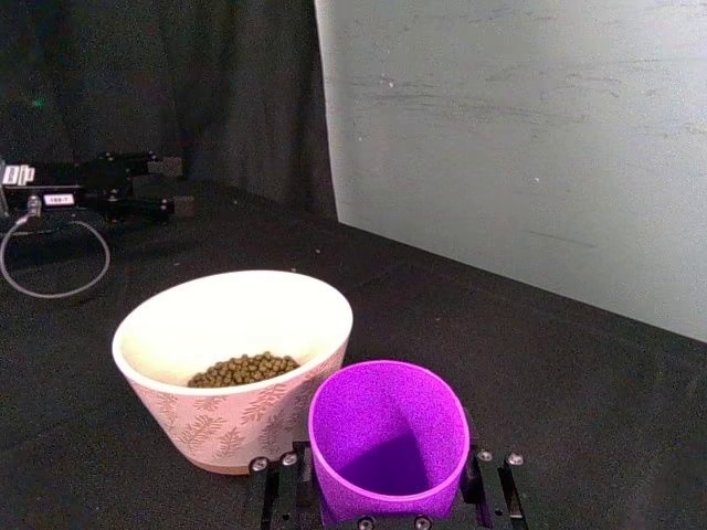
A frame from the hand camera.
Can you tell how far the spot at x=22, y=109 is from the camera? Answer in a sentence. The distance between the camera and the spot at x=22, y=109 comes out to 71.3cm.
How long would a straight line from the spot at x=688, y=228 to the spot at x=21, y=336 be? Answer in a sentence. The spot at x=688, y=228 and the spot at x=21, y=336 sit about 78.0cm from each other.
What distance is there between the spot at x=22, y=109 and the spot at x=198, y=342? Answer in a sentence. From the spot at x=22, y=109 to the spot at x=198, y=342 it is 68.3cm.
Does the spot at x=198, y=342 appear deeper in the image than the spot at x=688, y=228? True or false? False.
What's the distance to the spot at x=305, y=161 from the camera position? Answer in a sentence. From the viewpoint of this photo, the spot at x=305, y=161 is 94.7cm away.
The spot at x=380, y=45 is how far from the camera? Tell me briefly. The spot at x=380, y=45 sits 85.0cm from the camera.
